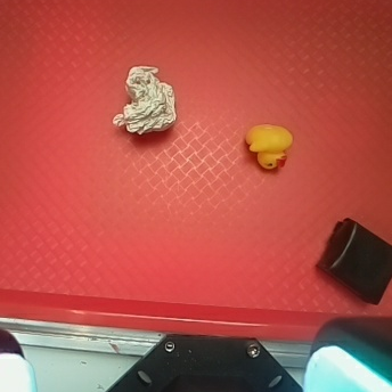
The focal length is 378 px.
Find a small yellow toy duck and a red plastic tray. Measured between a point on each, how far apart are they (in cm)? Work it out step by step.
Small yellow toy duck: pixel (270, 145), depth ≈ 27.4 cm
Red plastic tray: pixel (185, 281), depth ≈ 27.9 cm
Offset across the image ≈ 11.8 cm
Depth offset = 27.9 − 27.4 = 0.5 cm
Total distance = √(offset across the image² + depth offset²) = √(11.8² + 0.5²) = 11.8 cm
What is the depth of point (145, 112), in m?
0.277
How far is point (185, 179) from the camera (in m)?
0.287
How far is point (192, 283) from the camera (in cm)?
27.9
